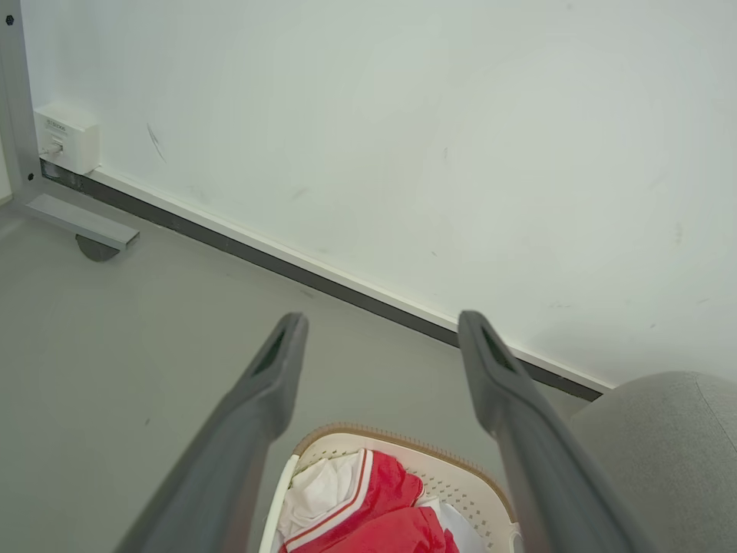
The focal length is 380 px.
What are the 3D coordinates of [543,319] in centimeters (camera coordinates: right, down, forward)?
(37.2, 9.0, 78.4)

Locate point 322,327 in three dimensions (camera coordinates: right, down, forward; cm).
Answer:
(-9.0, 10.2, 75.0)

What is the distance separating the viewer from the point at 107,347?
1.829 feet

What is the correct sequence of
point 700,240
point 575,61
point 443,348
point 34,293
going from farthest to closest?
point 443,348
point 700,240
point 34,293
point 575,61

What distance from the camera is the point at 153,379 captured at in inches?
21.62

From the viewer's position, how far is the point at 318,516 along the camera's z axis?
0.411m

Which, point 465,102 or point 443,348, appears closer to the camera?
point 465,102

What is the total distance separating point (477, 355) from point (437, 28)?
0.567 meters

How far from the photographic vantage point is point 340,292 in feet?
2.668

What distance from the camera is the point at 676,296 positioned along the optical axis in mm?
703

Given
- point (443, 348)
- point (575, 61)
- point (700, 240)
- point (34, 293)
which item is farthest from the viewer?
point (443, 348)

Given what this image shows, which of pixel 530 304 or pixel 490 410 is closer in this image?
pixel 490 410

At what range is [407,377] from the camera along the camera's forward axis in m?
0.741

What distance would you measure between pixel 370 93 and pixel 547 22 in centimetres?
25.6

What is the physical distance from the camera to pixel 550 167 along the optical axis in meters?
0.604

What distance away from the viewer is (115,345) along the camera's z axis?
565 mm

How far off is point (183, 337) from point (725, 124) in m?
0.893

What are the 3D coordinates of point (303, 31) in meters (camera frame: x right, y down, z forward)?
(-0.092, -0.352, 0.546)

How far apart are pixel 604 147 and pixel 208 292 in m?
0.713

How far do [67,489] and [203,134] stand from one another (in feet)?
1.819

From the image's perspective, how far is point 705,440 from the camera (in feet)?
1.459

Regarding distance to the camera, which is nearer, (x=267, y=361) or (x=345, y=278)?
(x=267, y=361)

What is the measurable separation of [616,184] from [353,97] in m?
0.445
